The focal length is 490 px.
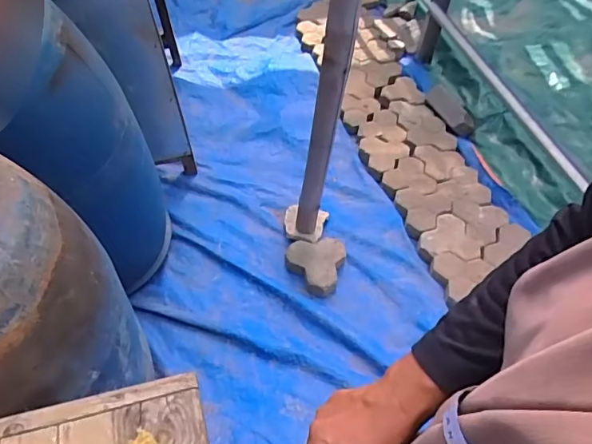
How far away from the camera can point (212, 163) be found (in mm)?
1798

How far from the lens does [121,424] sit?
0.513m

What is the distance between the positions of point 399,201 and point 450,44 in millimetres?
880

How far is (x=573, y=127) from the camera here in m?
1.924

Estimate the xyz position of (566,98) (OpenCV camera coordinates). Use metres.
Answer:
(1.089, -0.499, 2.055)

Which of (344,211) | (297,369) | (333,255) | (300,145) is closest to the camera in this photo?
(297,369)

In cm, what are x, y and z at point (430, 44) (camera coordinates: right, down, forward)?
(59.3, -78.9, 222.0)

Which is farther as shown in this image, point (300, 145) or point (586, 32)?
point (586, 32)

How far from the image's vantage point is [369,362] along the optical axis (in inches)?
52.85

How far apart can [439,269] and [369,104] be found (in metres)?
0.816

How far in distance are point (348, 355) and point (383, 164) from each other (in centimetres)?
75.2

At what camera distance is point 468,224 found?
162.9cm

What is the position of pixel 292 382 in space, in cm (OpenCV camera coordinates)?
(-1.1, 42.4, 129.7)

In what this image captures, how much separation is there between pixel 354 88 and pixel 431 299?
990 millimetres

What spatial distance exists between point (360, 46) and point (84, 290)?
1906mm

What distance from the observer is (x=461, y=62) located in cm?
210.1

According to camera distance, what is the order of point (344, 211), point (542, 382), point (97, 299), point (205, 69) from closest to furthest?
1. point (542, 382)
2. point (97, 299)
3. point (344, 211)
4. point (205, 69)

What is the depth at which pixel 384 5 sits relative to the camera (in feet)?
8.470

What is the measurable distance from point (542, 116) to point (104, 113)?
1.653 m

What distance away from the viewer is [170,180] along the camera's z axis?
172.2 cm

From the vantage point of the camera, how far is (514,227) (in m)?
1.621

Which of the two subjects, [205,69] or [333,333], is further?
[205,69]
